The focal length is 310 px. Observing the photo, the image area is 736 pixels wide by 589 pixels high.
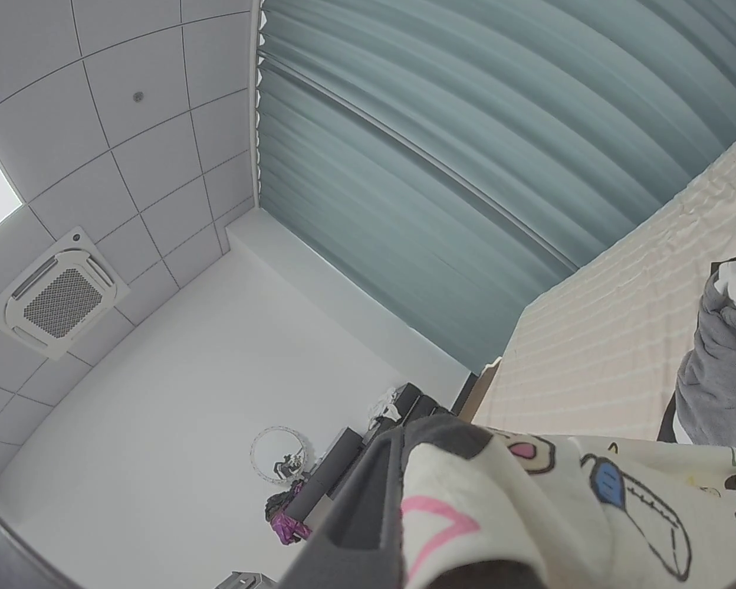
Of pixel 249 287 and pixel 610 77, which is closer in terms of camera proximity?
pixel 610 77

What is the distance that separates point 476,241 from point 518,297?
0.50 m

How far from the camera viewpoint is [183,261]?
2825 millimetres

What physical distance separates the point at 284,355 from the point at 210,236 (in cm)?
141.9

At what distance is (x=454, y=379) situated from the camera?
2835 millimetres

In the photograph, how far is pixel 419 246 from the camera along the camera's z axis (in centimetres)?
217.4

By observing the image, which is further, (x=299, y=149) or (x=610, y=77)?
(x=299, y=149)

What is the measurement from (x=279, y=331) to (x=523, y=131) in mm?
2692

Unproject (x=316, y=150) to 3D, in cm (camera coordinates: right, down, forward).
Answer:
(-40.6, -107.9, 215.4)

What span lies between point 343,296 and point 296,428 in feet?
4.33

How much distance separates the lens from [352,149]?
1931mm

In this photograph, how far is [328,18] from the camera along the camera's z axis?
1.35m

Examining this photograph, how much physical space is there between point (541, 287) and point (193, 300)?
125.24 inches

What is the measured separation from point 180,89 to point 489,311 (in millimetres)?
2688

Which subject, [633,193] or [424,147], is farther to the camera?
[424,147]

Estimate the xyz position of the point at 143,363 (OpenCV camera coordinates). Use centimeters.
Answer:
(-220.8, 69.2, 262.0)

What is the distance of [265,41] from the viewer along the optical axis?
1.71m

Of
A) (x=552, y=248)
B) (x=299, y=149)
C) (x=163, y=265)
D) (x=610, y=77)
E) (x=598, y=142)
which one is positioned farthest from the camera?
(x=163, y=265)

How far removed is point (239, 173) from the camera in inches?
105.88

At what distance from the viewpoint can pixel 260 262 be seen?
3.06m

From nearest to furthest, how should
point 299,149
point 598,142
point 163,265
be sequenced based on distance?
point 598,142 → point 299,149 → point 163,265

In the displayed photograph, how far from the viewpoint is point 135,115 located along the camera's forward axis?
1464 millimetres

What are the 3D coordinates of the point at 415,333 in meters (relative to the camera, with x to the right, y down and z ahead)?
(0.463, 0.388, 2.968)
